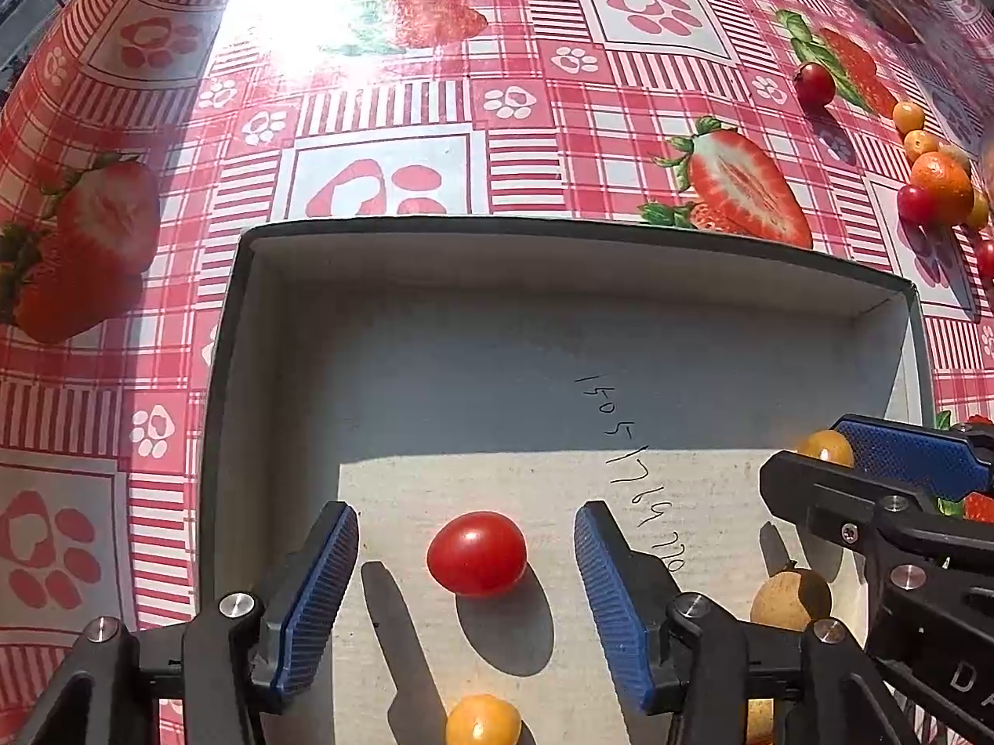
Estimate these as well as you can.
In the camera image, which way should you move to go from the red tomato at 476,556 toward the tan fruit at 794,598, left or right?
(A) left
(B) right

(B) right

If a vertical line swept across the image from right to left, which would it hit last: the tan fruit at 794,598 or the yellow tomato at 484,726?
(A) the tan fruit
(B) the yellow tomato

(B) the yellow tomato

Viewing this photo on a small screen that starts at the top and scrolls down, which of the yellow tomato at 484,726 or the red tomato at 476,556 comes into view first?
(A) the yellow tomato
(B) the red tomato

(B) the red tomato

